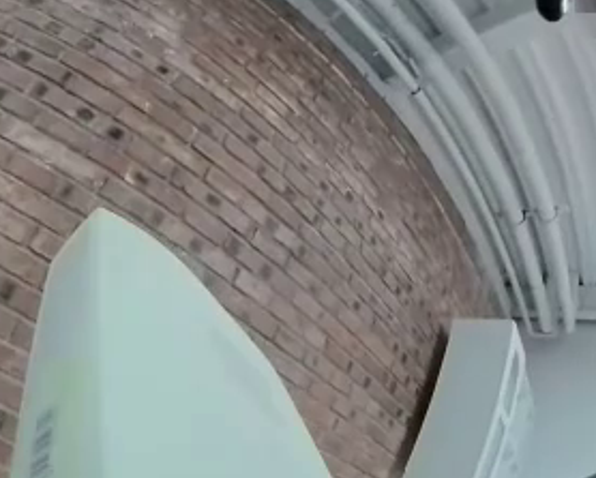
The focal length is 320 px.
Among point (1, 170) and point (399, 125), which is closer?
point (1, 170)

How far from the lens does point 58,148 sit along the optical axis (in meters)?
0.564

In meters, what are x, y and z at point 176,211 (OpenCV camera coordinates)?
(-0.260, -0.072, 0.714)

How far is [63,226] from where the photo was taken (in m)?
0.531

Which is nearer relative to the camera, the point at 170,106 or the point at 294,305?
the point at 170,106

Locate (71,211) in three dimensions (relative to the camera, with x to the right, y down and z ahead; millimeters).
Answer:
(-426, -84, 551)

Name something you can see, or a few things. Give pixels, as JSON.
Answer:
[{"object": "sheet", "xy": [138, 412]}, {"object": "small barcode label", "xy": [43, 446]}]

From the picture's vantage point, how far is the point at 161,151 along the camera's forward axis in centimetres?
72.7

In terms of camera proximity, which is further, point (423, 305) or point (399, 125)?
point (399, 125)

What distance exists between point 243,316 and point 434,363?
104.5cm

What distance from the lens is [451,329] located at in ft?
5.223

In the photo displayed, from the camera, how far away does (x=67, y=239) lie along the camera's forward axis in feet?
1.741

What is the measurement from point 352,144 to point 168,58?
0.675 meters

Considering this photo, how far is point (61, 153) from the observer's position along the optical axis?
565 mm

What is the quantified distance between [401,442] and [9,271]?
1.451m

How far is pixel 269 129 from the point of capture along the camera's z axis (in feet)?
3.221

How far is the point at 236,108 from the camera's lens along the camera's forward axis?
0.921 metres

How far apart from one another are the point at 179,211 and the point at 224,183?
0.496 ft
